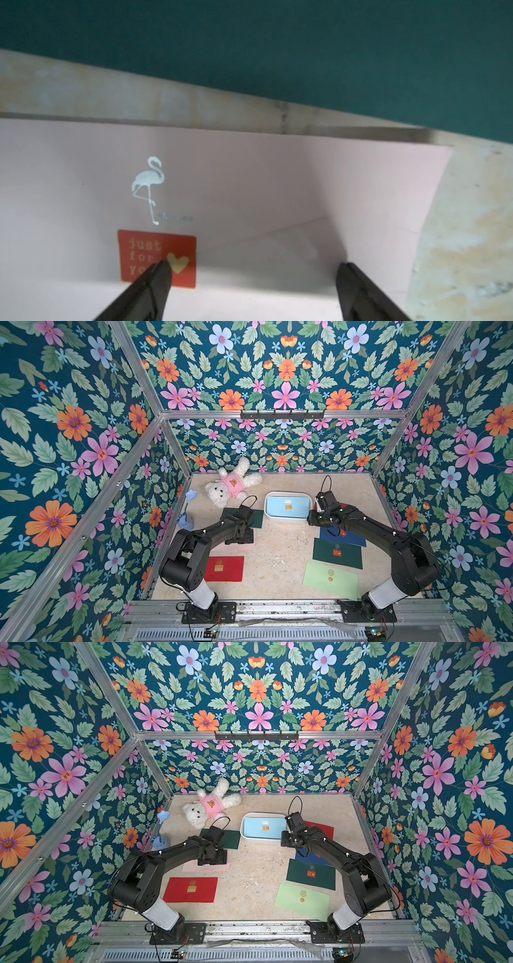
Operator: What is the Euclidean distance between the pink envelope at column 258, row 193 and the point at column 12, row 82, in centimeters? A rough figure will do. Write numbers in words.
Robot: eleven centimetres
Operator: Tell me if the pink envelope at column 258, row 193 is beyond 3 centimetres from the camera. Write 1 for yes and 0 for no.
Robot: 1
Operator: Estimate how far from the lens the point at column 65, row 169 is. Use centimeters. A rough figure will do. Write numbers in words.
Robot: nine centimetres
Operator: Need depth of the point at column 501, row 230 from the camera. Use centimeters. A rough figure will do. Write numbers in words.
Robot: nine centimetres
